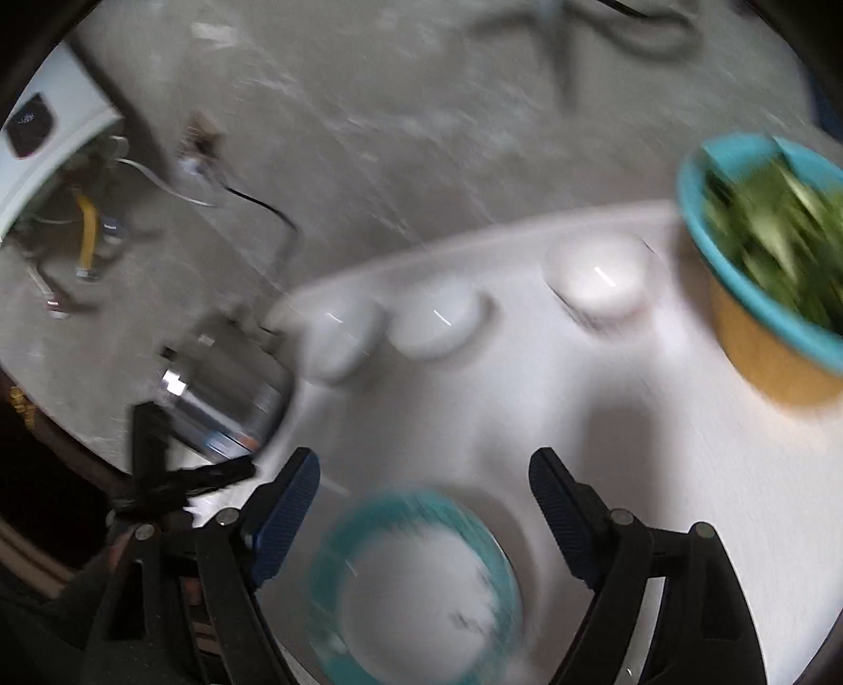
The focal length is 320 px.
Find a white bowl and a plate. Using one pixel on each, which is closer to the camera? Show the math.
White bowl: at (437, 317), depth: about 39.0 cm
Plate: at (417, 600), depth: about 23.0 cm
Compare the depths: 23.0 < 39.0
Closer: plate
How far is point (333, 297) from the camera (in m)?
0.663
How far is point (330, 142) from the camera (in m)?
0.351
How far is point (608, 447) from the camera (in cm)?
22.8
